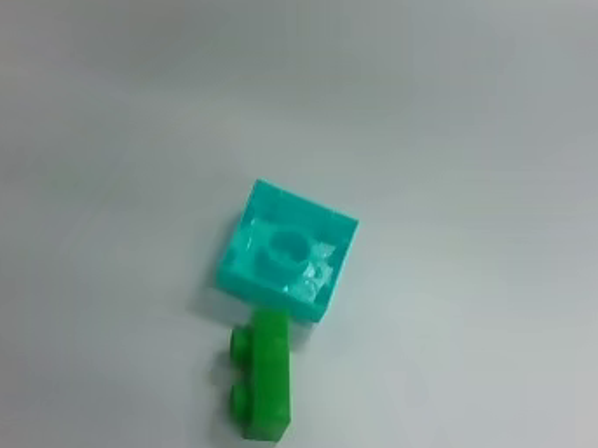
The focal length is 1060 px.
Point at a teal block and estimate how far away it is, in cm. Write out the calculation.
Position in the image: (288, 244)
Opposite edges: (264, 307), (308, 201)
Span in pixels = sqrt((308 - 264)**2 + (307 - 201)**2) = 115 px
Actual span ~ 3.4 cm
Distance = focal length * actual span / span in pixels = 1060 * 3.4 / 115 = 31.3 cm
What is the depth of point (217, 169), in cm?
31.3
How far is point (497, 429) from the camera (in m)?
0.287
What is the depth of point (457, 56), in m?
0.353
